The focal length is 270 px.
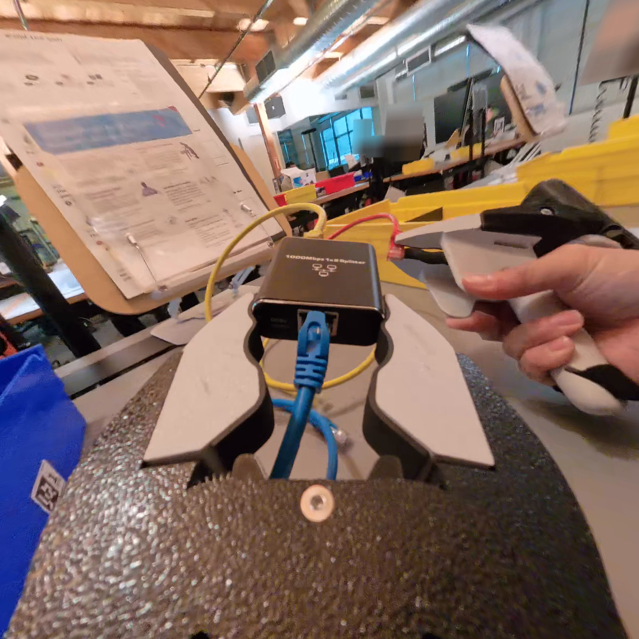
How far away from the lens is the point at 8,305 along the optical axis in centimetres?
149.5

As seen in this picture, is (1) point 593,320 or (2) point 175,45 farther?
(2) point 175,45

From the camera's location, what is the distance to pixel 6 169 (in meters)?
4.368

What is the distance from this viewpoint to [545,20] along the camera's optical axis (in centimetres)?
475.6

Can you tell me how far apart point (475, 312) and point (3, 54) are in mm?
690

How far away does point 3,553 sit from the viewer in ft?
0.477

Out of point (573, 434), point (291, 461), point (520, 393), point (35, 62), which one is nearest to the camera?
point (291, 461)

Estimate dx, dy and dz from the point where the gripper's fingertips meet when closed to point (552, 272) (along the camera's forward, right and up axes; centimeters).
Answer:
(1.0, 13.3, 1.6)

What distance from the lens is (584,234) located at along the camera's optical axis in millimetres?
172

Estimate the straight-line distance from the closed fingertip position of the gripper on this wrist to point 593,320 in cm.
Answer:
16.9

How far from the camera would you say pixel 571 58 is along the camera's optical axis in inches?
184.29

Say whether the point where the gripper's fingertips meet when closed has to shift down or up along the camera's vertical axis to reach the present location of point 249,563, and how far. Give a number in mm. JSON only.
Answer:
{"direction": "down", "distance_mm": 49}

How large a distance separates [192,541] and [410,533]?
36mm

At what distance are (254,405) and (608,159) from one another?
772 mm

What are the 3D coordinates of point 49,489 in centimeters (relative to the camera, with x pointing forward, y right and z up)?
(20.6, -20.8, -13.0)

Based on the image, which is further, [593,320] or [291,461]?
[593,320]

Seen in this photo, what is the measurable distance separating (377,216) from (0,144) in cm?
48.5

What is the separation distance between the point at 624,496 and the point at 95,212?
0.573 m

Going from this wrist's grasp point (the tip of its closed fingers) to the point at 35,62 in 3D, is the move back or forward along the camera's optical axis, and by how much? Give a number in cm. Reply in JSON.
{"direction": "forward", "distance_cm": 24.8}

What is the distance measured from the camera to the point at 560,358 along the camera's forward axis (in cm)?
15.7

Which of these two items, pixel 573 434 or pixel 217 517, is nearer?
pixel 217 517

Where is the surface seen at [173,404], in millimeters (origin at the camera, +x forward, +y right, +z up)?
(72, -39, -23)

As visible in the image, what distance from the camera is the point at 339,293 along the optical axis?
113mm

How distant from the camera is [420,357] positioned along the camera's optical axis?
0.087 metres

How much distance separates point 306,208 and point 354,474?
199mm

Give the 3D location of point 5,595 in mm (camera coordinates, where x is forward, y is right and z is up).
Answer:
(137, -161, -142)

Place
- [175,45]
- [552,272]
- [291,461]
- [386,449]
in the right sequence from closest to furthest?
[386,449]
[291,461]
[552,272]
[175,45]
